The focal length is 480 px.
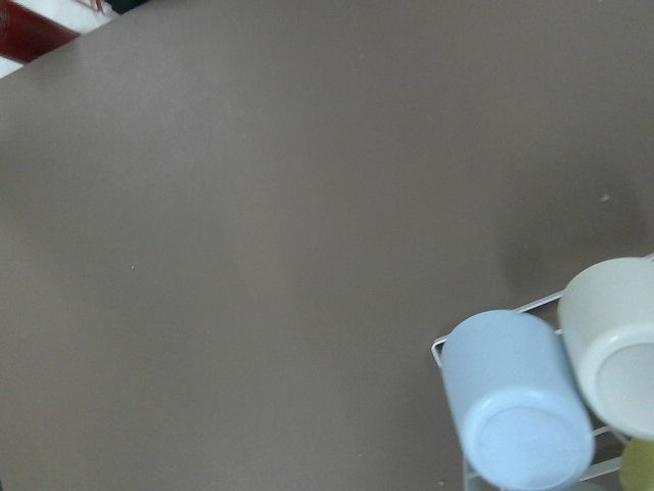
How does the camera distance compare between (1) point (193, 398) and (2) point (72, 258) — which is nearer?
(1) point (193, 398)

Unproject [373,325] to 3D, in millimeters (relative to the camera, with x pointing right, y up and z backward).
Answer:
(38, -64, -394)

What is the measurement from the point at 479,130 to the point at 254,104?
19.1cm

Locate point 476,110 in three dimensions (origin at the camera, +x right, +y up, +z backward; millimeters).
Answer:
(115, 106, -366)

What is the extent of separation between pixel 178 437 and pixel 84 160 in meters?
0.285

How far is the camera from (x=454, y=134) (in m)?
0.371

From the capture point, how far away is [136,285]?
0.458 meters

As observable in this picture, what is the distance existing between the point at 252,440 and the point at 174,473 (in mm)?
92

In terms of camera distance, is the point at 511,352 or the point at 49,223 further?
the point at 49,223

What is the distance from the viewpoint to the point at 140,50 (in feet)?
1.472

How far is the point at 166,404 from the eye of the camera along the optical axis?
453 millimetres

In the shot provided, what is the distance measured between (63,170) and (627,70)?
1.646 ft

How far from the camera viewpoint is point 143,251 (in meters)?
0.454

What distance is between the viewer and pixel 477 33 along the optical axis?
36.4cm

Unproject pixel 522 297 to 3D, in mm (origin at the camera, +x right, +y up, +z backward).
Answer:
(148, -37, -361)

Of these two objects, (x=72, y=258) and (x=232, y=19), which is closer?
(x=232, y=19)

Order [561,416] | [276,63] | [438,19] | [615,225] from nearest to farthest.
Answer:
[561,416], [615,225], [438,19], [276,63]

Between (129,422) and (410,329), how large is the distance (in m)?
0.293

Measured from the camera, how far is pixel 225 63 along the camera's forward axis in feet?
1.392

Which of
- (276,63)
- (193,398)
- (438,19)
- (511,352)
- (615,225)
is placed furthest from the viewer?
(193,398)

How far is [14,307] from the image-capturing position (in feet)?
1.643

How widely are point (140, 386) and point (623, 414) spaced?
15.94 inches

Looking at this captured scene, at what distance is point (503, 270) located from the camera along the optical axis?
1.194 feet
